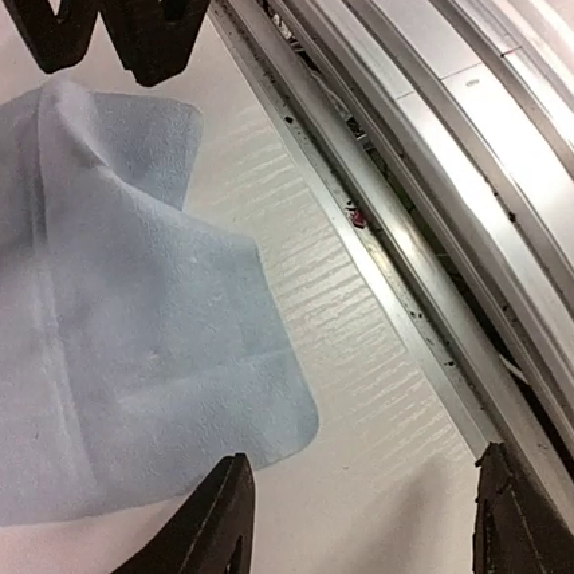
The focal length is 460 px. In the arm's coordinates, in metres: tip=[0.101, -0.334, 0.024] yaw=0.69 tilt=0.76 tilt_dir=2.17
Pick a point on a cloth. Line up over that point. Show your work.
Cloth: at (110, 346)
Spot straight below the gripper: (338, 463)
Gap right in the image ≈ -0.065 m
Gap up in the image ≈ 0.029 m
Image right, in the arm's axes = (cos(yaw), sin(yaw)) = (cos(0.69), sin(0.69)) = (0.771, 0.637)
Image up, in the arm's axes = (-sin(yaw), cos(yaw)) = (-0.637, 0.771)
Move = gap right × image right + gap up × image up = -0.065 × (0.771, 0.637) + 0.029 × (-0.637, 0.771) = (-0.069, -0.019) m
Target = tip + move = (0.101, -0.334) + (-0.069, -0.019) = (0.032, -0.353) m
Distance to move = √((-0.069)² + (-0.019)²) = 0.072 m
Lined up before moving (within 0.02 m)? 0.072 ≥ 0.02, so no
